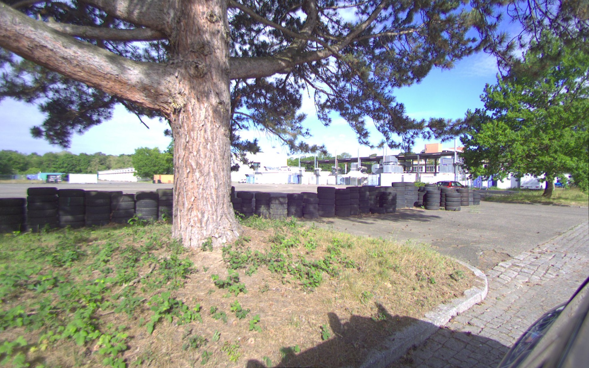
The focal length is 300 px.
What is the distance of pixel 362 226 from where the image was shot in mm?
9499

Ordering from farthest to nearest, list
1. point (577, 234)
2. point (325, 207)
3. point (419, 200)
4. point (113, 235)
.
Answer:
1. point (419, 200)
2. point (325, 207)
3. point (577, 234)
4. point (113, 235)

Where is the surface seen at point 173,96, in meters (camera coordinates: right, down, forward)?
(-1.69, -1.17, 4.41)

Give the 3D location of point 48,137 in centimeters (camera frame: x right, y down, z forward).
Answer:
(-626, -107, 786)

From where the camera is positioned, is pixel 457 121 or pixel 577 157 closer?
pixel 457 121

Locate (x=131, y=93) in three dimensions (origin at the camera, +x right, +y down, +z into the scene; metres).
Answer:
(-2.30, -1.21, 4.41)

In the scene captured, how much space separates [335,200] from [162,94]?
356 inches

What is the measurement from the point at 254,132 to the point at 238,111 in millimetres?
757

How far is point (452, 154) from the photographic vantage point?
63.5 m

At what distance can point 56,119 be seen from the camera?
800cm

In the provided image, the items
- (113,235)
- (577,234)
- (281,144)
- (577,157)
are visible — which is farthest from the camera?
(577,157)

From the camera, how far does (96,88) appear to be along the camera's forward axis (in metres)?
4.30

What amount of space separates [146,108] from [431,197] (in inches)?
541

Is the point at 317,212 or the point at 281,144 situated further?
the point at 317,212

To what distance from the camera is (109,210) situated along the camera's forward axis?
9100 millimetres

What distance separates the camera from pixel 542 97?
73.1 ft

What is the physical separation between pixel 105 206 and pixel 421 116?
31.5 ft

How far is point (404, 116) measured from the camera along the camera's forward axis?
29.8ft

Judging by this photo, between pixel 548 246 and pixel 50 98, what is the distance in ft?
41.4

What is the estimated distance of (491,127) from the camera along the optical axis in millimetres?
21164

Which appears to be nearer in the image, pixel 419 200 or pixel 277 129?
pixel 277 129

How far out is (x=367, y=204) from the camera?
13245mm

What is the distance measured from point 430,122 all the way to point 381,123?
183cm
